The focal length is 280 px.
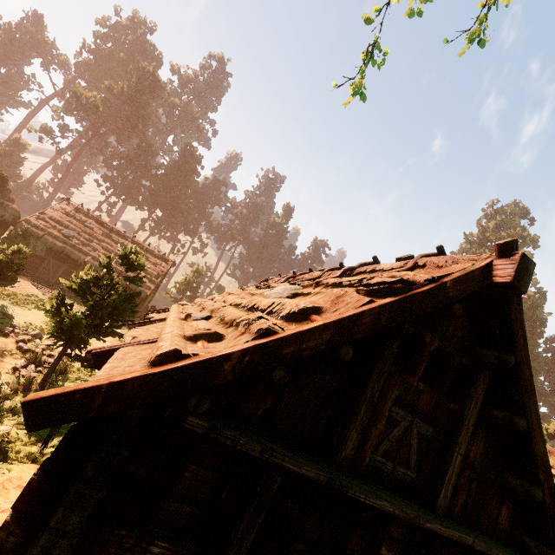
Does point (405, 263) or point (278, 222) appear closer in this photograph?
point (405, 263)

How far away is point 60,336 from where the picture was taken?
366 inches

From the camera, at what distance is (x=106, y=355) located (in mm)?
4355

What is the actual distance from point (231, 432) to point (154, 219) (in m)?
62.3

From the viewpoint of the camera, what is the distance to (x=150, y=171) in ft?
174

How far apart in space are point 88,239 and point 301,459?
31.3 m

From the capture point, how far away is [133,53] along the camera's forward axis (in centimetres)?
6072

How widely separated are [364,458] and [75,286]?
10844 millimetres

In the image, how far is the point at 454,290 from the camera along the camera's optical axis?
4148 millimetres

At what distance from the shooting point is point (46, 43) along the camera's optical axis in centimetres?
5822

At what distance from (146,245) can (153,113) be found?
51.4 metres

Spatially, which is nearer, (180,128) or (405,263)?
(405,263)

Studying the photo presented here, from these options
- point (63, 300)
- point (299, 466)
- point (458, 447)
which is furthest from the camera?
point (63, 300)

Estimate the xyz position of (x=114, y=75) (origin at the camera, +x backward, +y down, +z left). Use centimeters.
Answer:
(-6016, -4371, 3544)

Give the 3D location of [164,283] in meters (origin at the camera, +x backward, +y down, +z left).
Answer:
(-70.44, 1.43, 28.73)

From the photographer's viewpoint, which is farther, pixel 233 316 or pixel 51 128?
pixel 51 128

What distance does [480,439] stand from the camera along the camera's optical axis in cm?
494

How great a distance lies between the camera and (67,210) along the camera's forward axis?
28.1 metres

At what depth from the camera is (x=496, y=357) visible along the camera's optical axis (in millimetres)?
4574

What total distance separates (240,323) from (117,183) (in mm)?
58648

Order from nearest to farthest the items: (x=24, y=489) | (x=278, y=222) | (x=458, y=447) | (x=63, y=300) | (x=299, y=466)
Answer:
(x=24, y=489), (x=299, y=466), (x=458, y=447), (x=63, y=300), (x=278, y=222)

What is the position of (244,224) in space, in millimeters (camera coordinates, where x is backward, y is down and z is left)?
(-68125, -13093, 8196)

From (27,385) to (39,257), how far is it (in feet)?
66.7
